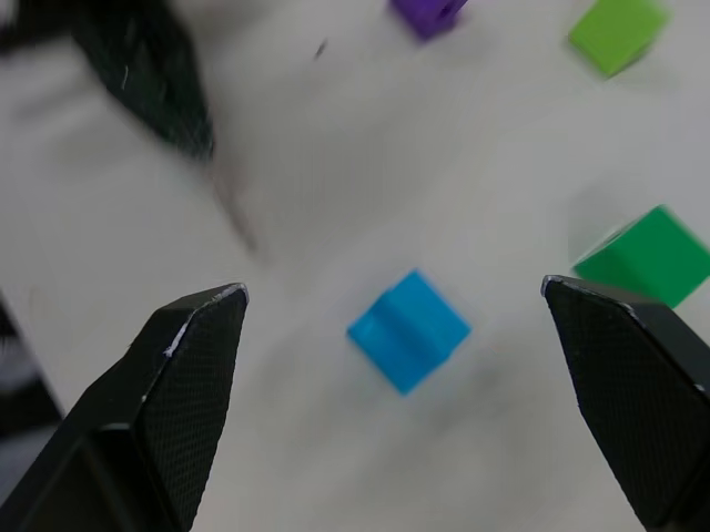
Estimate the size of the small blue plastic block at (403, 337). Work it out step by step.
Physical size ≈ 3.3 cm
Edge pixels: (375, 363), (444, 299)
Size in pixels = √((444 − 375)² + (363 − 299)²) = 94 px
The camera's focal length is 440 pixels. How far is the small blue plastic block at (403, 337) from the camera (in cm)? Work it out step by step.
Depth = focal length × physical size / size in pixels = 440 × 3.3 / 94 = 15.4 cm
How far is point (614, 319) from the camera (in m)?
0.075
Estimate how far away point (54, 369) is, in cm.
15.1
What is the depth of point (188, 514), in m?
0.067
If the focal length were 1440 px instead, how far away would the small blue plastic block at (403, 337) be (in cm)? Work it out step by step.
Depth = focal length × physical size / size in pixels = 1440 × 3.3 / 94 = 50.6 cm
